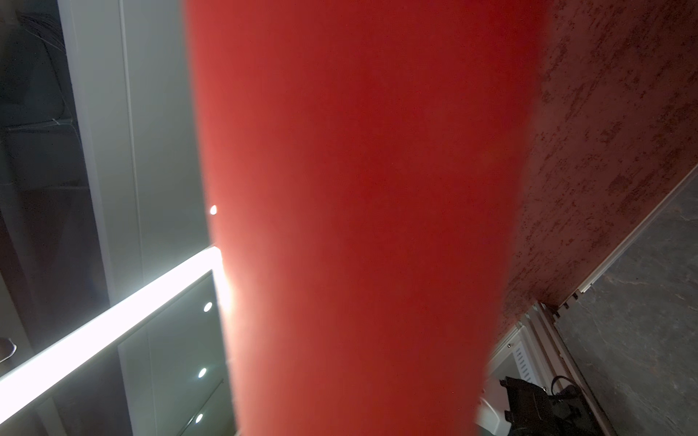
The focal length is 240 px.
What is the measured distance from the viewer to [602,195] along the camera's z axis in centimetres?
52.3

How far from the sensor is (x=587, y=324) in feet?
1.601

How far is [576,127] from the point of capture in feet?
1.639

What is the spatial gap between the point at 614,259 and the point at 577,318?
13.2cm

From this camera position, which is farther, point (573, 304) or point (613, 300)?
point (573, 304)

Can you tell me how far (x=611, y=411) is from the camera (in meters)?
0.392

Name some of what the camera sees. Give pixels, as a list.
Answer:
- sheet [358, 208]

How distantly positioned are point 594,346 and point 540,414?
0.577 feet

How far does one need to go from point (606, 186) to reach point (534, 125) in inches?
7.68

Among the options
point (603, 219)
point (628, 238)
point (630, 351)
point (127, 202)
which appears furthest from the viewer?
point (127, 202)

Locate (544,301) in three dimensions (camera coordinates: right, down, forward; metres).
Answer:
(0.519, 0.214, 0.636)

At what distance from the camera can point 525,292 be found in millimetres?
642

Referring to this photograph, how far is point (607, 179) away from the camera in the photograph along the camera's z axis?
20.17 inches

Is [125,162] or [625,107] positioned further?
[125,162]

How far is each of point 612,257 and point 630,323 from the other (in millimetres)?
137

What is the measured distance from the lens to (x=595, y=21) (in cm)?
44.1

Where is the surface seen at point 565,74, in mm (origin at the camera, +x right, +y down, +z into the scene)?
(431, -254, 477)

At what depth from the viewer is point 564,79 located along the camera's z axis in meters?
0.480
